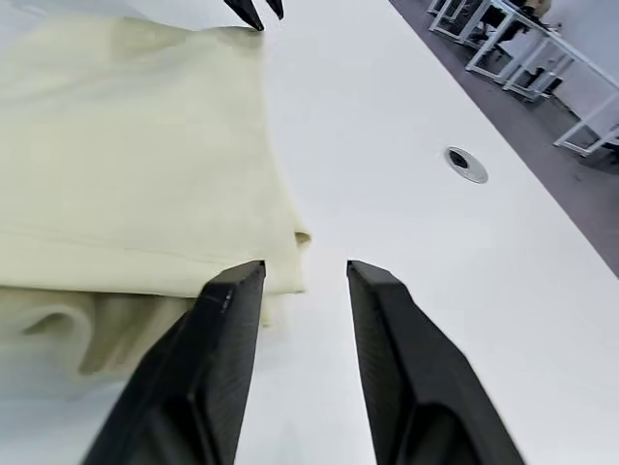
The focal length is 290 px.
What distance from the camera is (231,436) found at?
6.6cm

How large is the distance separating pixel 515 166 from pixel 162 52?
16.65 inches

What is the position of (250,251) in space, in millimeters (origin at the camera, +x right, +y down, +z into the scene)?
(-31, 1, 156)

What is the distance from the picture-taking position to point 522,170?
393mm

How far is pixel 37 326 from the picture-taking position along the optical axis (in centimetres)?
11.1

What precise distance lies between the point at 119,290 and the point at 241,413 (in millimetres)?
80

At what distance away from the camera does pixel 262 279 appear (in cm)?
10.8

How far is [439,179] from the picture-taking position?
300 mm

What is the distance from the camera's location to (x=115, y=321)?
0.390ft

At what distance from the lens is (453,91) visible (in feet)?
1.563

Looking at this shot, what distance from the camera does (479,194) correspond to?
1.026 ft

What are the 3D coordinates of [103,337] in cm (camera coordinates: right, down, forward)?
(-8.0, 3.4, 11.5)

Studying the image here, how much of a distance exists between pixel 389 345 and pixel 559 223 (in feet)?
1.311

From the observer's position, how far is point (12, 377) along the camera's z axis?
102 mm

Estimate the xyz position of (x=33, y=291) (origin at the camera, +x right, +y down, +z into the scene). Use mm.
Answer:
(-104, 16, 111)

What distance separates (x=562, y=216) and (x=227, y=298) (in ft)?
1.442
